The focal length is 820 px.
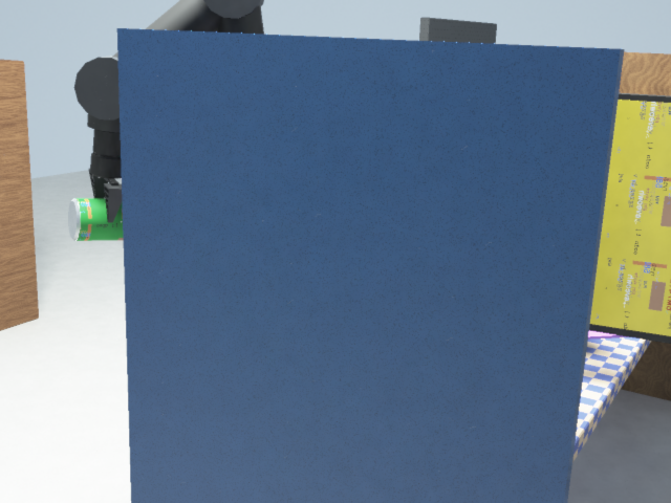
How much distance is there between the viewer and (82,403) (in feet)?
8.310

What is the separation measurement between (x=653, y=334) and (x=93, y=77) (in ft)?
3.149

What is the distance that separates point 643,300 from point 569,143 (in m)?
0.384

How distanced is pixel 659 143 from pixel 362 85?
43.6cm

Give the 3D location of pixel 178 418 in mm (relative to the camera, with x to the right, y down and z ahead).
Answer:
(-259, 277, 1351)

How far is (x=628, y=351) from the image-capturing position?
1406mm

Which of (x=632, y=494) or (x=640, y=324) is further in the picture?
(x=632, y=494)

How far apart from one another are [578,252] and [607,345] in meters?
0.543

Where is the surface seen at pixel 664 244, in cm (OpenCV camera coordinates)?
(47.3, -1.0, 117.6)

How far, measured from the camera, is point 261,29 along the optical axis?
136.0 centimetres

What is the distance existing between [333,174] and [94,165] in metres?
0.504

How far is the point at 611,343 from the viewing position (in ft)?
4.733

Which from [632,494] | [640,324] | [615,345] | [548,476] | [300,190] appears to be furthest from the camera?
[632,494]

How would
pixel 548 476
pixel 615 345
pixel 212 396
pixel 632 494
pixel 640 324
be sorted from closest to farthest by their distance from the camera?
pixel 548 476 < pixel 640 324 < pixel 212 396 < pixel 615 345 < pixel 632 494

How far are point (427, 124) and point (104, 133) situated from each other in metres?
0.620

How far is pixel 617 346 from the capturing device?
1.429 m

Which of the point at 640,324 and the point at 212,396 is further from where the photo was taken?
the point at 212,396

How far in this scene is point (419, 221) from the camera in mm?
1050

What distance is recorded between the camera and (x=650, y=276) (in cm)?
119.3

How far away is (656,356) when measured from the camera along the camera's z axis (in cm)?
271.5

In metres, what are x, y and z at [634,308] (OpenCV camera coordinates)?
(0.444, 0.085, 1.212)

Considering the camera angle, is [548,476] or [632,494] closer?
[548,476]

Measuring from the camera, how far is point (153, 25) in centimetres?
134.1
